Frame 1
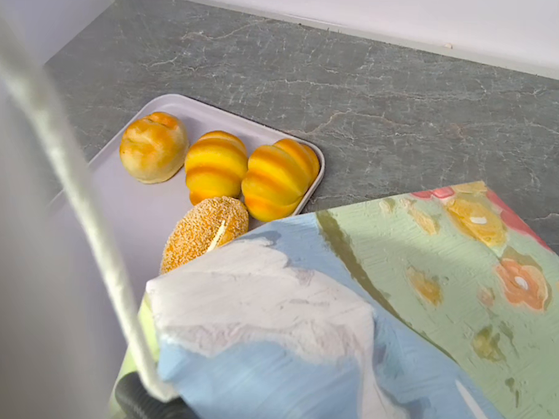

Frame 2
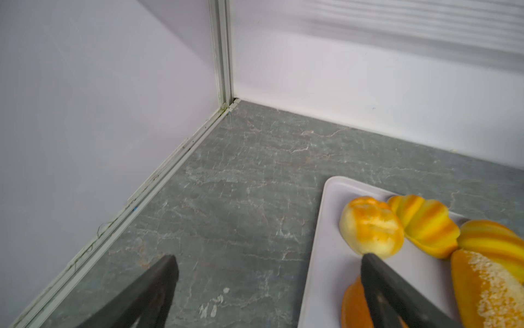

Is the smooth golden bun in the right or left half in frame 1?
left

